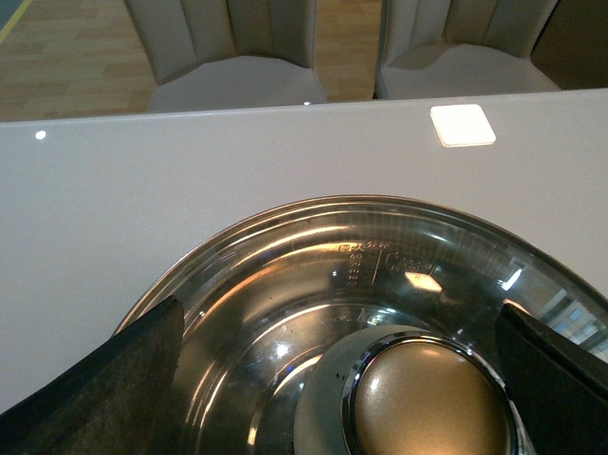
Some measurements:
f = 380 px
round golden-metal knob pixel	(433, 400)
